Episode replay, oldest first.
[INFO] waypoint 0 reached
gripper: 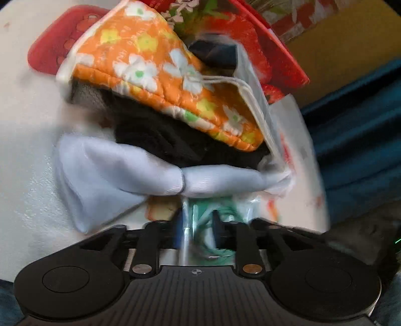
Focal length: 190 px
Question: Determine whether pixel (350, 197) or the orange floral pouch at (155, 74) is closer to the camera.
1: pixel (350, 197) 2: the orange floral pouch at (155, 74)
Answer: 2: the orange floral pouch at (155, 74)

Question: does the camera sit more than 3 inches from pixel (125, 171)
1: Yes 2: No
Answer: 1: Yes

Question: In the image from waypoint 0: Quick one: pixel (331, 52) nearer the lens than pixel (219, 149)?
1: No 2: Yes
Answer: 1: No

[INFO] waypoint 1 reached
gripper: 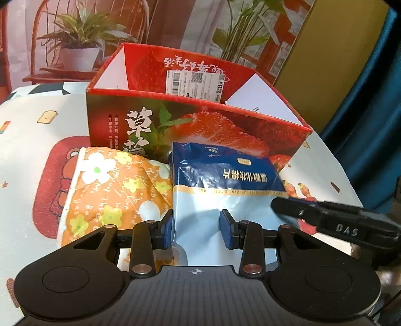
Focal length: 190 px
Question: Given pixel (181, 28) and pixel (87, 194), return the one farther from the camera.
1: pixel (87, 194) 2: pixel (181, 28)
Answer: 2: pixel (181, 28)

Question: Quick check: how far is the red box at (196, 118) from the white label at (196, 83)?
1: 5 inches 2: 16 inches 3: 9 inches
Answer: 3: 9 inches

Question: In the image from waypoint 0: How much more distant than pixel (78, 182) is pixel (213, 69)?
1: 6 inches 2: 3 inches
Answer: 2: 3 inches

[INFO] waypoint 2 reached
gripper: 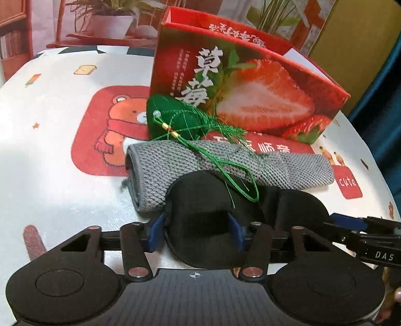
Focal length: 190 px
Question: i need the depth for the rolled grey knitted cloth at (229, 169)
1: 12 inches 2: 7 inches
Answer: 2: 7 inches

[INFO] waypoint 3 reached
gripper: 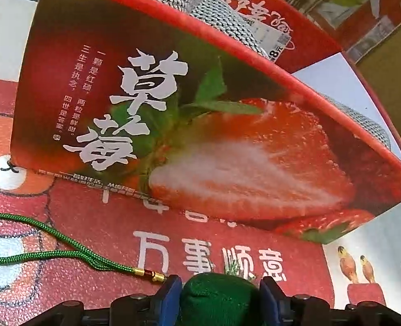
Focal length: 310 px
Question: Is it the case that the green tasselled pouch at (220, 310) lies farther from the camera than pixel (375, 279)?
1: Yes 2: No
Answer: 2: No

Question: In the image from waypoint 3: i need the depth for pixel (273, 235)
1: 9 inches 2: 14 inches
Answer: 1: 9 inches

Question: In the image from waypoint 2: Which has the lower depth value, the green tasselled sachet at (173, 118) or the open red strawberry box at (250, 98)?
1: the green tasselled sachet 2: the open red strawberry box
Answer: 1: the green tasselled sachet

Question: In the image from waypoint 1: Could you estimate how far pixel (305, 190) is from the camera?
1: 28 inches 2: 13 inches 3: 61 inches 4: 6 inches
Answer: 2: 13 inches

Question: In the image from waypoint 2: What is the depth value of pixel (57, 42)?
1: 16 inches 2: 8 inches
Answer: 1: 16 inches

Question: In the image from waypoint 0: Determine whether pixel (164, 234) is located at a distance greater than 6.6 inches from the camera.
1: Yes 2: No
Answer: 2: No

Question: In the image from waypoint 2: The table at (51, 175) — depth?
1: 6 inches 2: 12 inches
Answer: 1: 6 inches

